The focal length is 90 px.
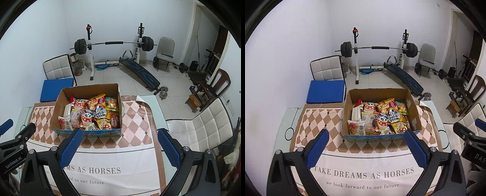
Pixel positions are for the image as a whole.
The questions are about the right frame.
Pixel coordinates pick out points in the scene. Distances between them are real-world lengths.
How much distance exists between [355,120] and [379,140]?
0.483ft

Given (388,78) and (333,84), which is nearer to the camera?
(333,84)

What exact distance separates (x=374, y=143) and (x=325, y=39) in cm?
164.5

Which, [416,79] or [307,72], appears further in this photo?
[416,79]

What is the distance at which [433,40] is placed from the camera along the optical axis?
137.5 cm

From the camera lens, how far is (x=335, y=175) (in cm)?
28.9

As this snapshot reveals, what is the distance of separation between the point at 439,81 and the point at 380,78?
1564mm

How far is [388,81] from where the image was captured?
1825 mm

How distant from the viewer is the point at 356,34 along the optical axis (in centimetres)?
130.5

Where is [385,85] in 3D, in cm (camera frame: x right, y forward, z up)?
(35.2, 174.5, 31.9)

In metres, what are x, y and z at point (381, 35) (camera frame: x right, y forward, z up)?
(0.300, 1.490, 1.347)

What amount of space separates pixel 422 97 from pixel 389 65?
96.5cm

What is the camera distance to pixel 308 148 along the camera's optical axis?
0.062 metres

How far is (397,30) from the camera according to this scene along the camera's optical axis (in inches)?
54.51

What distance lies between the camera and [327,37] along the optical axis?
4.150 feet

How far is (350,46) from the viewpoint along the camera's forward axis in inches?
56.34

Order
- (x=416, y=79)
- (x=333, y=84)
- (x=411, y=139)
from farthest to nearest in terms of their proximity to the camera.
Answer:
(x=416, y=79) → (x=333, y=84) → (x=411, y=139)
